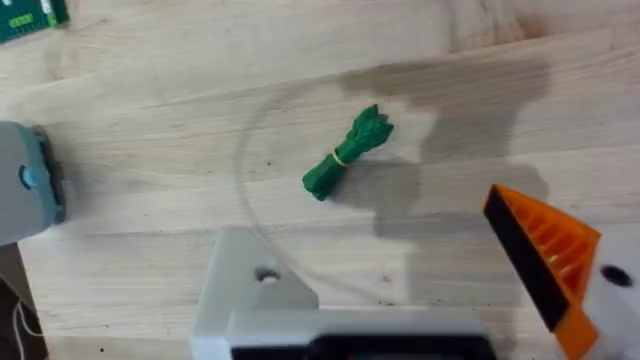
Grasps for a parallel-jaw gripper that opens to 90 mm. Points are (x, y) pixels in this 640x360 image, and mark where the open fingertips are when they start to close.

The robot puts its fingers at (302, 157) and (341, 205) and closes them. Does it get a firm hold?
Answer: Yes

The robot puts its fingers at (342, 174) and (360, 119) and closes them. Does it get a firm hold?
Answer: No

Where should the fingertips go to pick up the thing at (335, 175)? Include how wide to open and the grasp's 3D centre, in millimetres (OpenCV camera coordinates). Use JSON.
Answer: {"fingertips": [[332, 137], [362, 170]], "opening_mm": 42, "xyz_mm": [28, -28, 336]}

